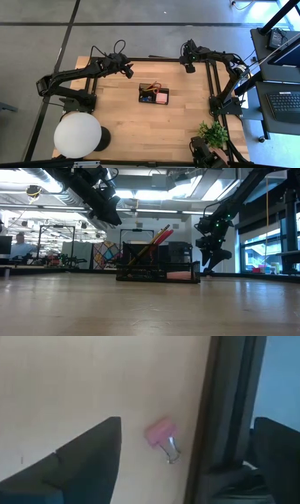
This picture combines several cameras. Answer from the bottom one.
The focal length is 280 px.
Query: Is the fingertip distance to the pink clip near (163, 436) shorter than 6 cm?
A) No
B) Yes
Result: B
